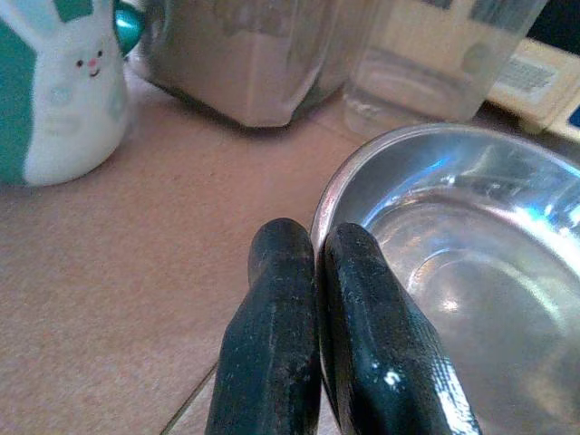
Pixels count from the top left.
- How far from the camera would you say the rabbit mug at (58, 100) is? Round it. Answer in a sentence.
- The rabbit mug at (58, 100) sits about 13 centimeters away.
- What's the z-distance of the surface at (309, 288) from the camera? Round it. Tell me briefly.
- 7 centimeters or so.
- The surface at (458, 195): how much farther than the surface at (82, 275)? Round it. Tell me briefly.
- Close to 3 centimeters.
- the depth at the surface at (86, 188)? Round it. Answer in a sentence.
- It's 17 centimeters away.
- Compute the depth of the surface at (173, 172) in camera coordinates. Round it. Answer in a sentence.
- I'd estimate 19 centimeters.
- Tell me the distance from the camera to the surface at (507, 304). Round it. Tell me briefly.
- 15 centimeters from the camera.
